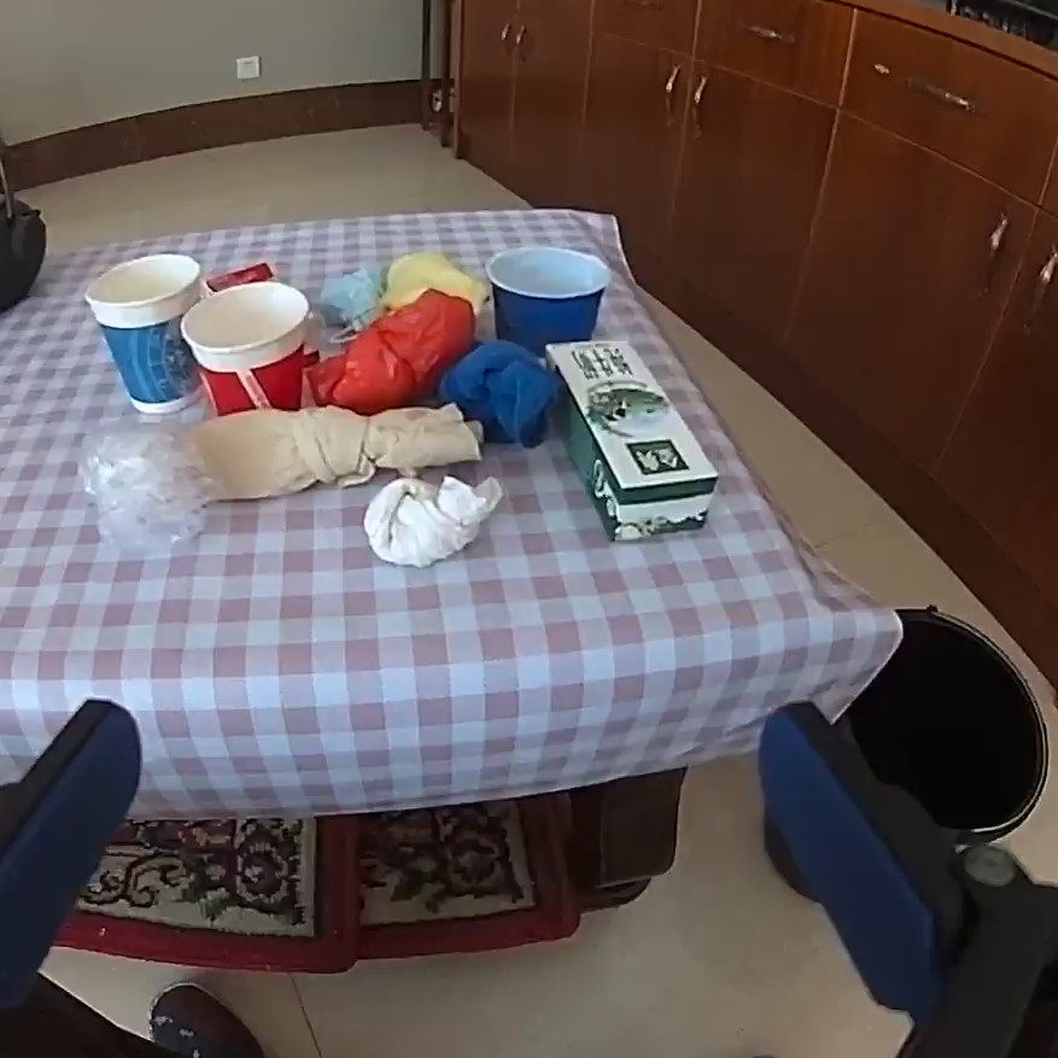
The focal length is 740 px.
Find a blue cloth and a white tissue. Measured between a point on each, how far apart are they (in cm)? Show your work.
Blue cloth: at (500, 384), depth ≈ 37.4 cm
White tissue: at (413, 525), depth ≈ 34.1 cm
Difference in the image plane ≈ 8.3 cm
Depth difference = 37.4 - 34.1 = 3.3 cm
Distance = sqrt(difference in the image plane^2 + depth difference^2) = sqrt(8.3^2 + 3.3^2) = 8.9 cm
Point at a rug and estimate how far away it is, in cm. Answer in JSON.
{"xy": [305, 895], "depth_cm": 53.7}
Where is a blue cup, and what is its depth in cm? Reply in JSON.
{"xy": [138, 302], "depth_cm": 38.6}
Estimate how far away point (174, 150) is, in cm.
244.9
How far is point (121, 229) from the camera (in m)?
1.94
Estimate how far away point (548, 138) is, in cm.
177.1
